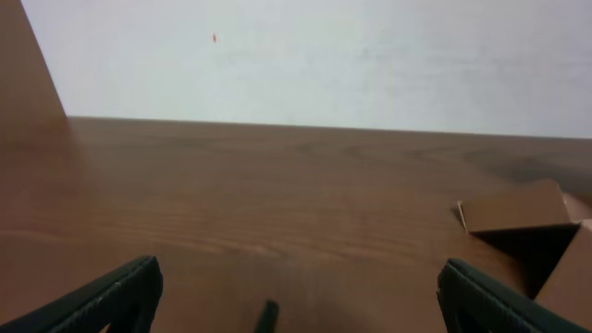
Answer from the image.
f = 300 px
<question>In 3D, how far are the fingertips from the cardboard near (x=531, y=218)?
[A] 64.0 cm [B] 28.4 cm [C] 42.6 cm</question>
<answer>B</answer>
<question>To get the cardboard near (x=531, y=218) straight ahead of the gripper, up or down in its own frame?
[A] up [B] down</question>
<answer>B</answer>
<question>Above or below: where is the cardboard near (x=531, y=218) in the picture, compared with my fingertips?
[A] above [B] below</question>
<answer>A</answer>
